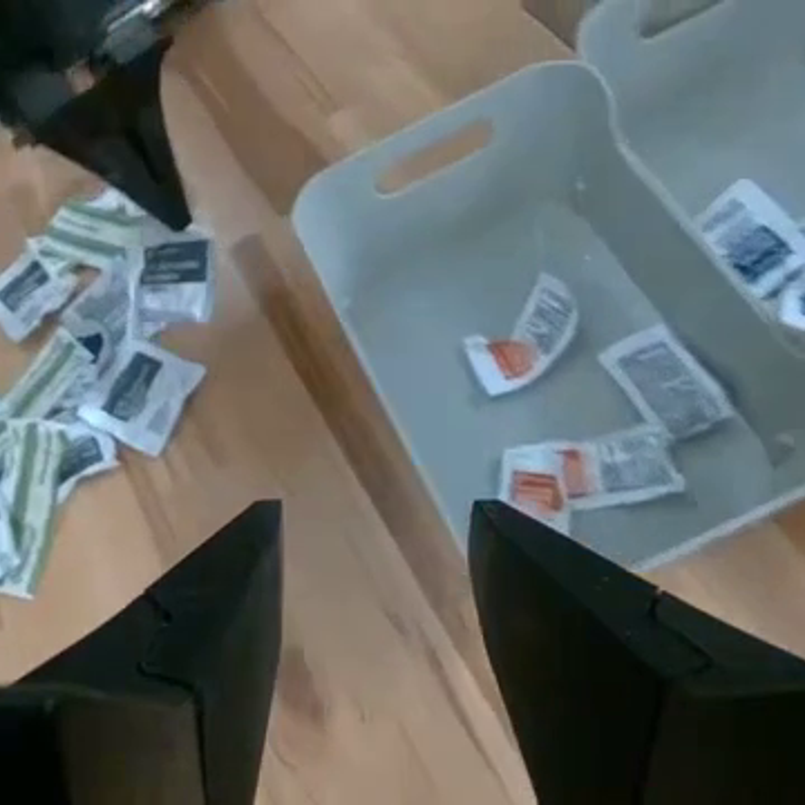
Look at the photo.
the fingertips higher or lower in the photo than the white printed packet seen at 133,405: lower
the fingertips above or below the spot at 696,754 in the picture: above
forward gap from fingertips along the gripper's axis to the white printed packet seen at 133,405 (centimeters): 25.1
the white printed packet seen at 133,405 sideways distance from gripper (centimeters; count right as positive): -10.5
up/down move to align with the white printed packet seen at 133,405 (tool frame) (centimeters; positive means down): 7.7
